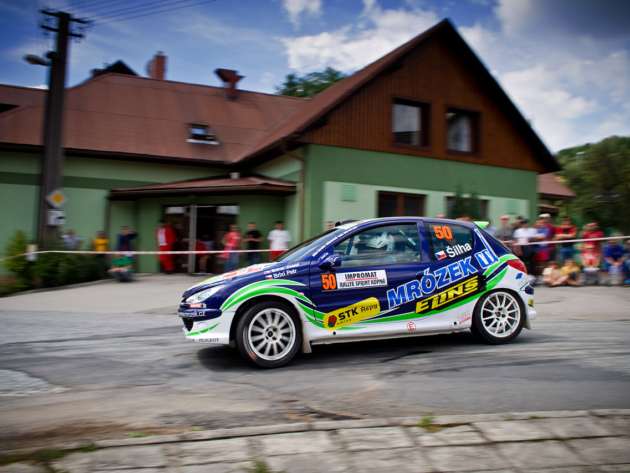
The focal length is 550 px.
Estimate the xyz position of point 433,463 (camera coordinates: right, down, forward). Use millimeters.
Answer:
(731, 1397, 3362)

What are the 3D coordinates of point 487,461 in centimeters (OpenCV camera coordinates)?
(107, 139, 337)

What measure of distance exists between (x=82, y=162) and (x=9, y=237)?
3.44 m

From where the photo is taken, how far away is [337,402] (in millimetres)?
4624

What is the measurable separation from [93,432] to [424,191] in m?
15.4

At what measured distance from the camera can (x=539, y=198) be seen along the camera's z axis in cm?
2509

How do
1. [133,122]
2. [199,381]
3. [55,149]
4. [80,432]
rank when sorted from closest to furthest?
[80,432] < [199,381] < [55,149] < [133,122]

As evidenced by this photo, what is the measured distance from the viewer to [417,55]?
59.9 ft

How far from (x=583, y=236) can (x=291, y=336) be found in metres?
10.4

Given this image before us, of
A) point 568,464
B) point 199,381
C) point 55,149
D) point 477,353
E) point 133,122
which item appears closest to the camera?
point 568,464

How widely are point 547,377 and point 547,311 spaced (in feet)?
15.9

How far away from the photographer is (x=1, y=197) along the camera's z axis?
1827 centimetres

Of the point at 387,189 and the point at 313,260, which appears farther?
the point at 387,189

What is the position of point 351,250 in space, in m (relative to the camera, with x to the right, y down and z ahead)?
(0.42, 0.17, 6.32)

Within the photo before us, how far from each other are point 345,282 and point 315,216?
34.2 feet

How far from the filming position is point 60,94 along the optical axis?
16.9m

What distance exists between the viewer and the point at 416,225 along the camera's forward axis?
6.72 meters

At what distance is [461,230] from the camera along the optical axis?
693cm

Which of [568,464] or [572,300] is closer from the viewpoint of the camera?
[568,464]

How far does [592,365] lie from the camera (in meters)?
5.74

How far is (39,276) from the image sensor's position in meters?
14.6

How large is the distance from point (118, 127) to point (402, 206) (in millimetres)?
10778

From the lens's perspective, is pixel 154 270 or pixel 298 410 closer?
pixel 298 410
